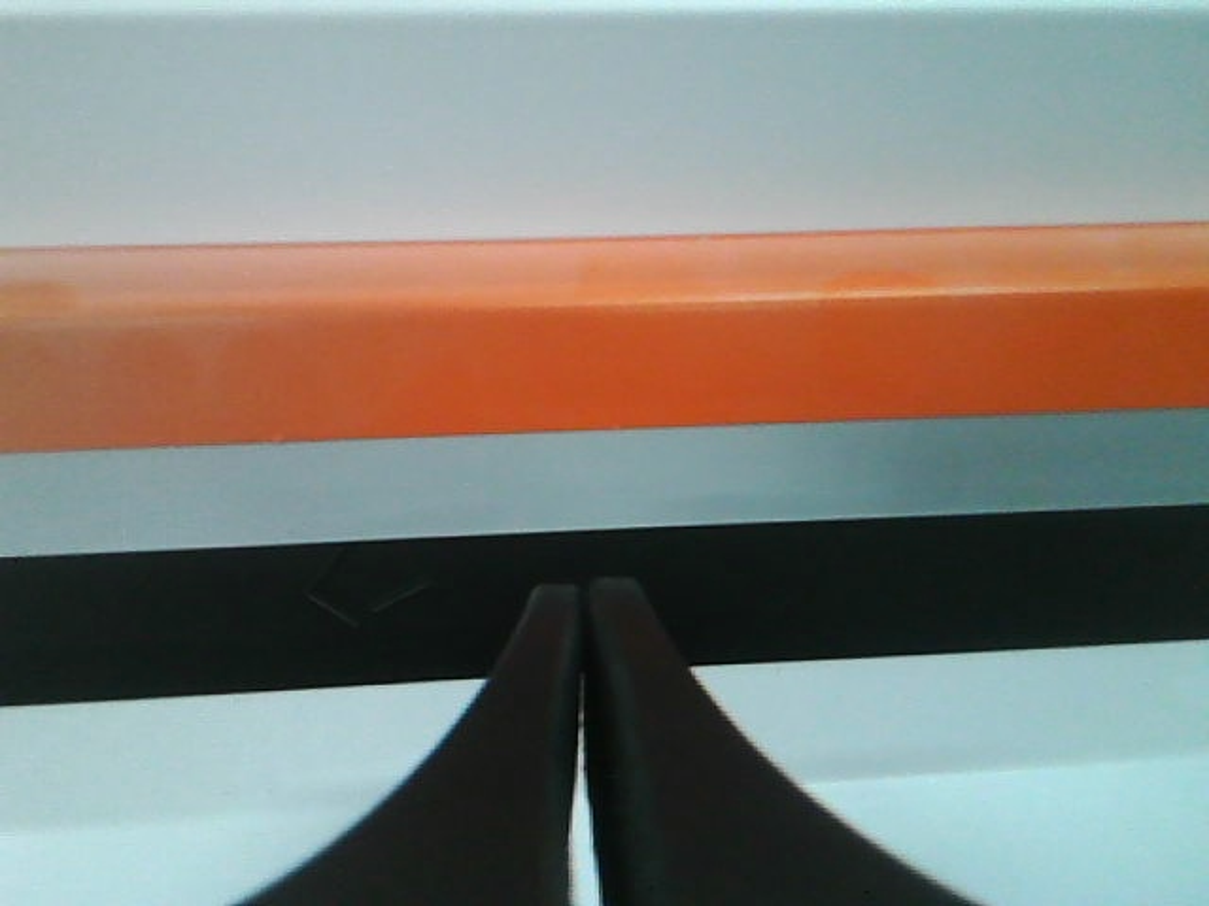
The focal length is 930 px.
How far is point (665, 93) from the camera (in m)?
0.144
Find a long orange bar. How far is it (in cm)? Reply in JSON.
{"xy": [605, 338], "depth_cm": 13.8}
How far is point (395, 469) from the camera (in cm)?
18.5
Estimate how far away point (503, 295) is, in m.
0.136
